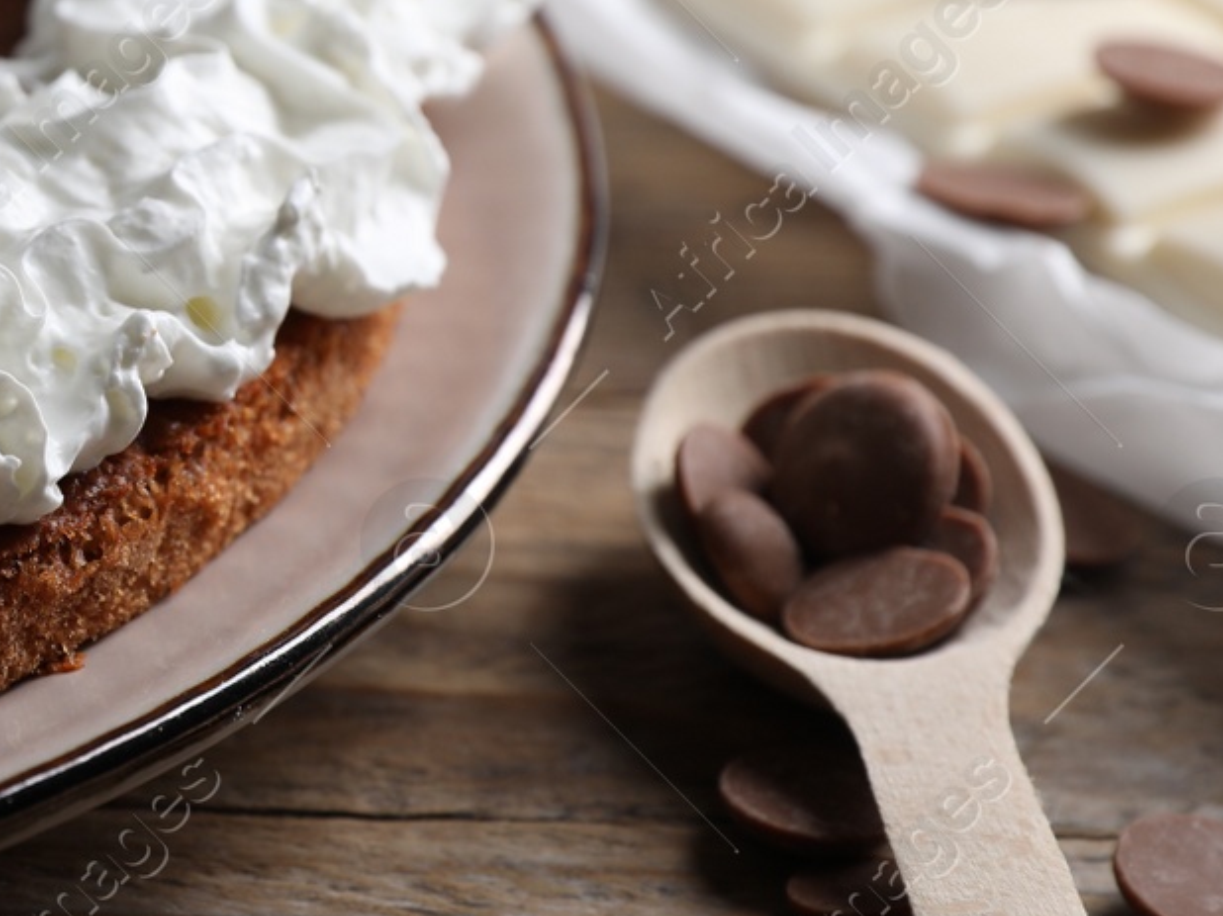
Looking at the chocolate chip pile @ 844,513, how wide is it? [centimeters] Reply in plain English. -> For the chocolate chip pile @ 844,513, the width is 2.9 centimeters.
Width of the spoon bowl @ 822,351 greater than 9 centimeters? -> No.
What is the Euclidean distance between the chocolate chip pile @ 844,513 and the spoon bowl @ 822,351? [centimeters] Reply in plain English. -> The actual distance between the chocolate chip pile @ 844,513 and the spoon bowl @ 822,351 is close to 2.6 centimeters.
